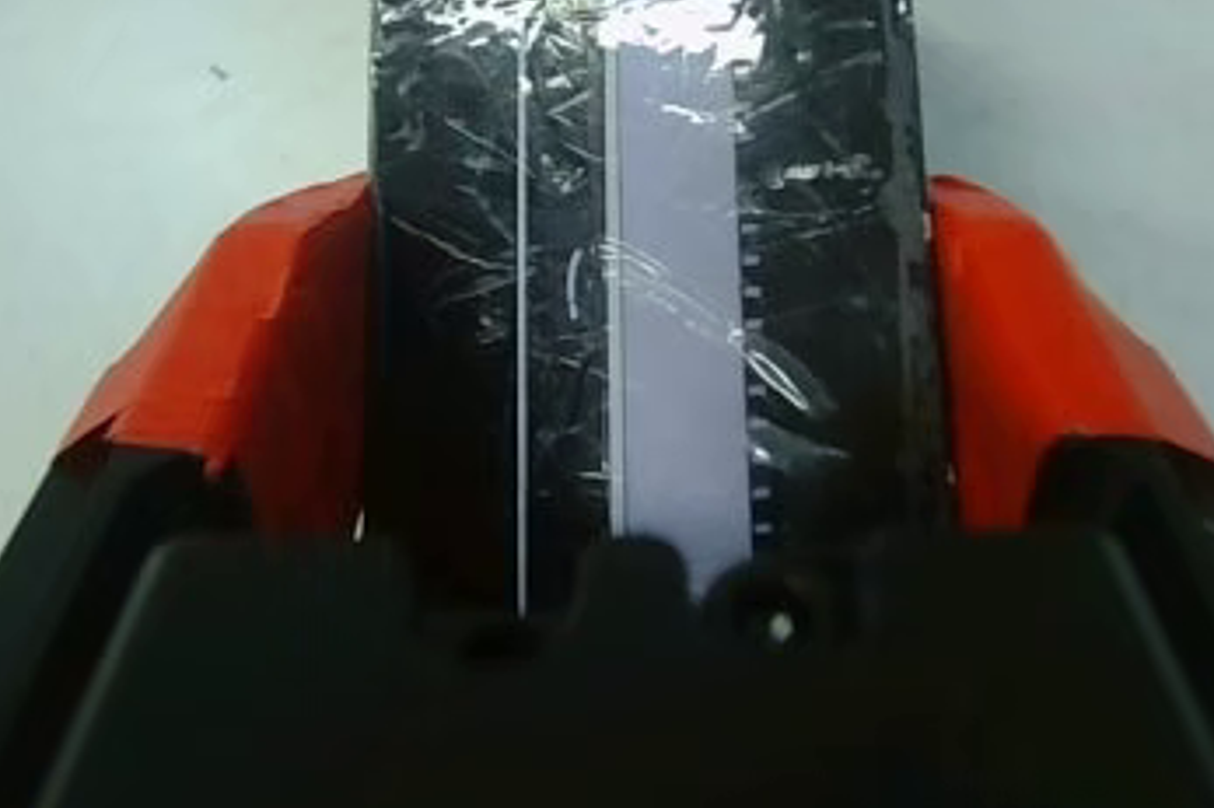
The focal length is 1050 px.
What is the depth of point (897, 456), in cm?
10.1
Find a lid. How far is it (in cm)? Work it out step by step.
Pixel: (631, 92)
Edges: (376, 183), (917, 139)
Size in the image = sqrt((917 - 376)^2 + (183 - 139)^2) = 543 px
Physical size: about 5.7 cm
Distance = focal length * physical size / size in the image = 1050 * 5.7 / 543 = 11.0 cm
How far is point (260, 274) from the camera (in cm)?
9.5
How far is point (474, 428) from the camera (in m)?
0.108
